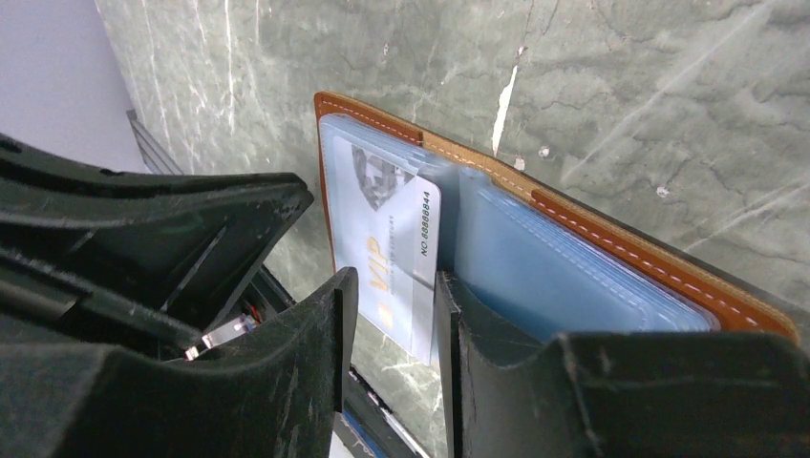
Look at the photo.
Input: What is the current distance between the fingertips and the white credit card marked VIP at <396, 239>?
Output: 0.014 metres.
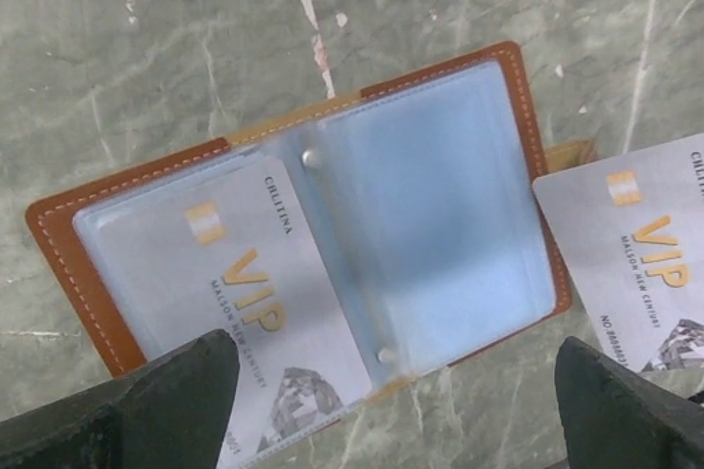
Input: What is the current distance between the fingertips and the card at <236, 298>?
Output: 0.057 metres.
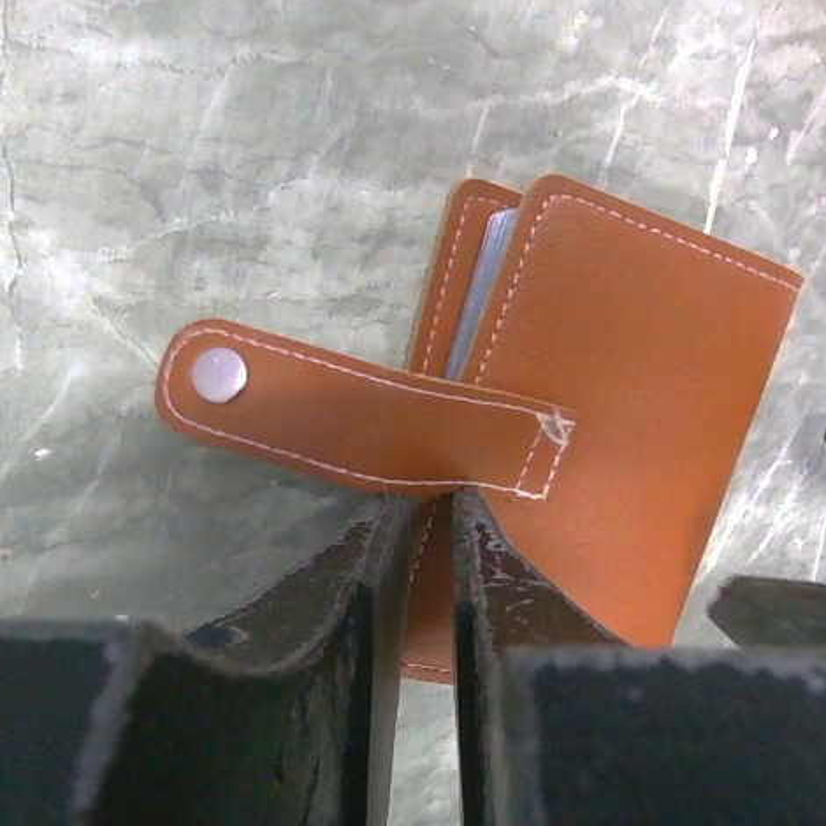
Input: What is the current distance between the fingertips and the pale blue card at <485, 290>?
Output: 0.042 metres.
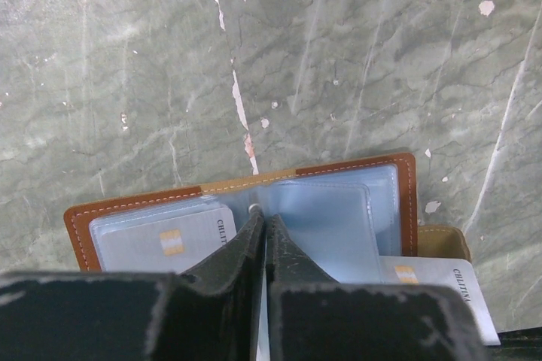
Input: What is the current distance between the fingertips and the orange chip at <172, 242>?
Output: 0.042 metres.
